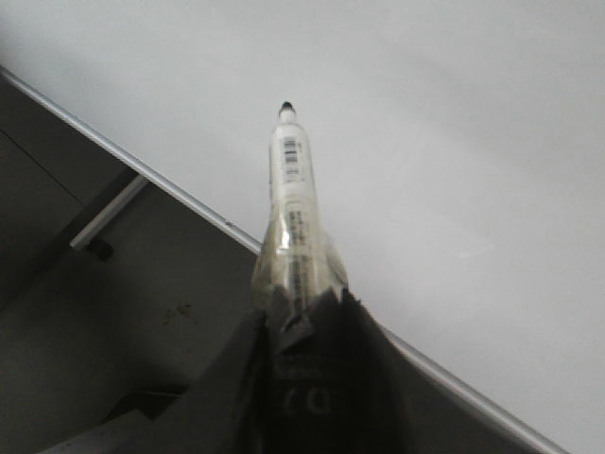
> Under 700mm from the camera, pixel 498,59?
yes
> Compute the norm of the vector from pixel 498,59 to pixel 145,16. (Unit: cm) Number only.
33.4
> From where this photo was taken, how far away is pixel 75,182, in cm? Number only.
119.3
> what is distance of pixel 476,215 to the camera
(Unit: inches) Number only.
13.8
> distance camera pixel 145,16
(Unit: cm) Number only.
45.8
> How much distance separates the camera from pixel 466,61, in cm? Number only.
31.0
